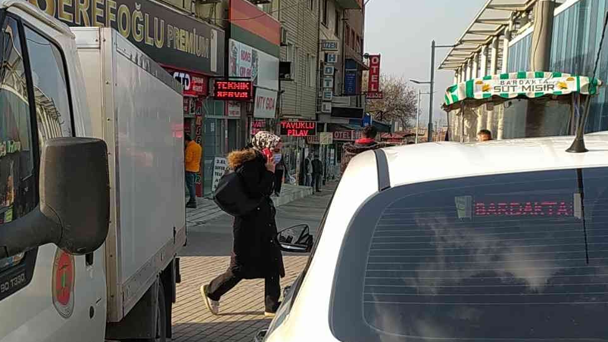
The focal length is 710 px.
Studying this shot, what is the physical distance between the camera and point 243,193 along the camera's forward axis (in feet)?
22.0

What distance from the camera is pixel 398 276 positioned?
1.84 m

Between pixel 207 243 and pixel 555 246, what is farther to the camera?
pixel 207 243

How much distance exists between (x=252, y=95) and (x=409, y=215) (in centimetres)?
1922

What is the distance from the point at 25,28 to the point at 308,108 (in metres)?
34.5

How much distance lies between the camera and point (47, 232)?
2.04 meters

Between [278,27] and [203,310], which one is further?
[278,27]

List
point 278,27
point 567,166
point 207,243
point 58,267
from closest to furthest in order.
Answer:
point 567,166 → point 58,267 → point 207,243 → point 278,27

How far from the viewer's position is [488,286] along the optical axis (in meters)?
1.79

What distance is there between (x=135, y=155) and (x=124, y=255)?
69 centimetres

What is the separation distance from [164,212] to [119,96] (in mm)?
1672

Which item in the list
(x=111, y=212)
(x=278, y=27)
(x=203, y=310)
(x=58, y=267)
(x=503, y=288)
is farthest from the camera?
(x=278, y=27)

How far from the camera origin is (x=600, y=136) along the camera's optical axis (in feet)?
9.21

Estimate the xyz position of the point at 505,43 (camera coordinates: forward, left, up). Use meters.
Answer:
(40.32, -10.98, 6.92)

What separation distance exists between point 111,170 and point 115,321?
2.78 ft

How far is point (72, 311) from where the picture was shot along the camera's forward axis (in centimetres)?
298

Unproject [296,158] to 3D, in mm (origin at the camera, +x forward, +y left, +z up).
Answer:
(34067, 387, 584)

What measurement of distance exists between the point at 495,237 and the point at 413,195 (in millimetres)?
256

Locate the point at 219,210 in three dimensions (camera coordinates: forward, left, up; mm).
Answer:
(17015, 2030, -958)

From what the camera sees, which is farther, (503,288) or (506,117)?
(506,117)

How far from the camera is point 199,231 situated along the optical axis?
45.2 ft

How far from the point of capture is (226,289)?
7052 millimetres

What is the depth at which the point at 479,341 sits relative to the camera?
1.60 metres
